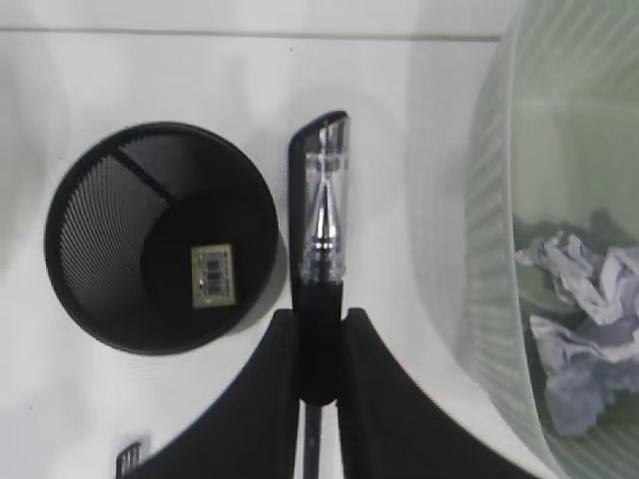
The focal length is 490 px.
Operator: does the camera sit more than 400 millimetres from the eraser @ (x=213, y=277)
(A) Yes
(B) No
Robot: B
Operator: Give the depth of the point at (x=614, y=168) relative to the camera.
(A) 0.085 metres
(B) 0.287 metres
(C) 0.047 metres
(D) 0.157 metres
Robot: B
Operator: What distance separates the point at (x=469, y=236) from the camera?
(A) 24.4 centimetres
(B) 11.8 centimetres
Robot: A
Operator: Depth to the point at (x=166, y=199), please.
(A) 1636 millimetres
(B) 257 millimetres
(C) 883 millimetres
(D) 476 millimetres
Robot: B
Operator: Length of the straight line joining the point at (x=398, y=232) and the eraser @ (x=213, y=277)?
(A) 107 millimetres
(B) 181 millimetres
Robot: A
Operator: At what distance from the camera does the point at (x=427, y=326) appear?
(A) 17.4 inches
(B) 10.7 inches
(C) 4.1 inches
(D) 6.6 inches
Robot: B
